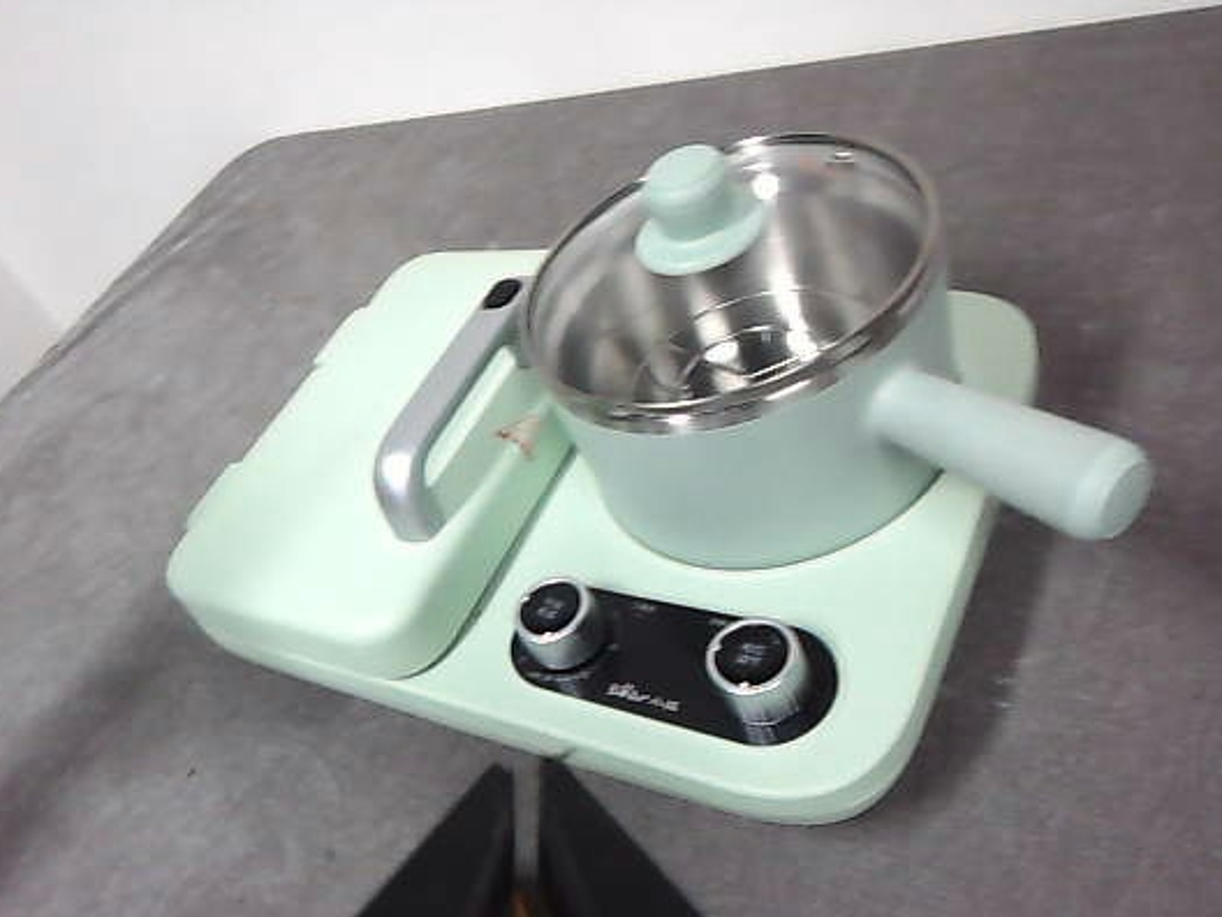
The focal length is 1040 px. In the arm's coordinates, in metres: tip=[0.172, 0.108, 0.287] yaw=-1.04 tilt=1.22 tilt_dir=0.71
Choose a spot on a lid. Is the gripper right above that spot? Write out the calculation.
Lid: at (716, 295)
Spot straight below the gripper: below the picture
Offset right in the picture ≈ 0.026 m
Offset up in the picture ≈ 0.273 m
Picture right, in the arm's axes = (cos(yaw), sin(yaw)) = (cos(-1.04), sin(-1.04)) = (0.506, -0.862)
Picture up, in the arm's axes = (-sin(yaw), cos(yaw)) = (0.862, 0.506)
Move = offset right × picture right + offset up × picture up = 0.026 × (0.506, -0.862) + 0.273 × (0.862, 0.506) = (0.248, 0.116) m
New position = tip + move = (0.172, 0.108) + (0.248, 0.116) = (0.420, 0.224) m
Length of the move = √(0.248² + 0.116²) = 0.274 m
Lined up (within 0.02 m)? 0.274 ≥ 0.02, so no
